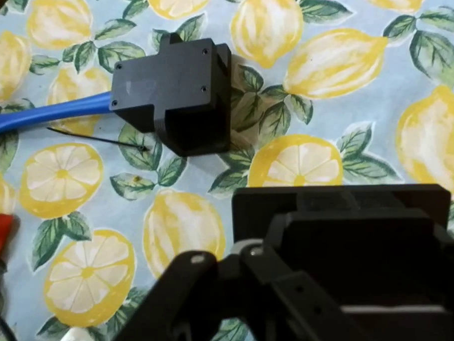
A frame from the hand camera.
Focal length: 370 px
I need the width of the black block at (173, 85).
0.096 meters
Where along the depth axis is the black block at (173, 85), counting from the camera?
0.287 meters
